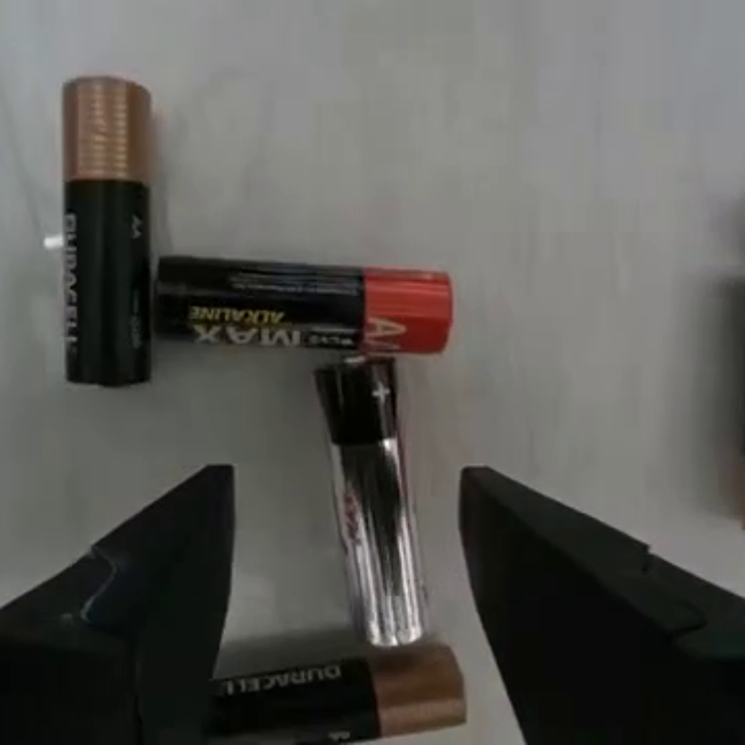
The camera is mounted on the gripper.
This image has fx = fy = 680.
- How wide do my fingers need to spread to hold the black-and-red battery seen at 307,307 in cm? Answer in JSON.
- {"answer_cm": 1.3}
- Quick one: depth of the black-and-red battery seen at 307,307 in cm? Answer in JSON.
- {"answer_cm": 10.3}
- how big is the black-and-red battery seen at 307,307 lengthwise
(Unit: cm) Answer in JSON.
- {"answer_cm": 4.6}
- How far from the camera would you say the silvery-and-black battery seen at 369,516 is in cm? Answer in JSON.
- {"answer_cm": 11.4}
